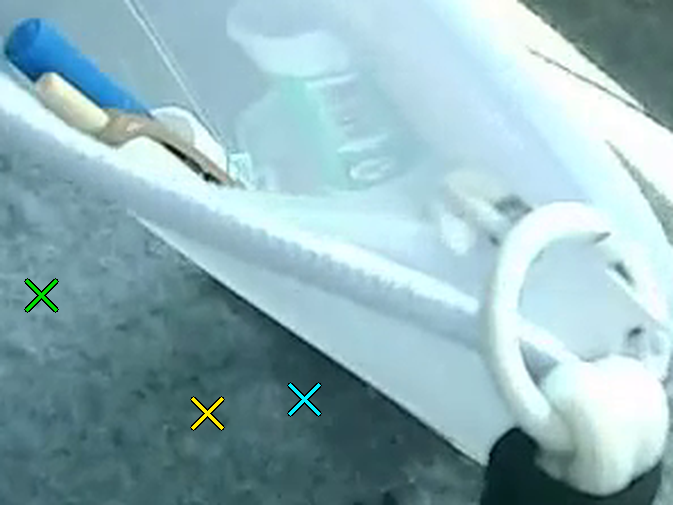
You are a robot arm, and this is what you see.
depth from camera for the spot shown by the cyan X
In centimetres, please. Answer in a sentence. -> The depth is 29.9 cm.
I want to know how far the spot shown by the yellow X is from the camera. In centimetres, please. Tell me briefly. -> 29.3 cm or so.
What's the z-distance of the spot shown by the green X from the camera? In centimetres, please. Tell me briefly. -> Looks like 31.1 cm.
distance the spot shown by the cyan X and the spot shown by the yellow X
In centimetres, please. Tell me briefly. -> 2.8 cm
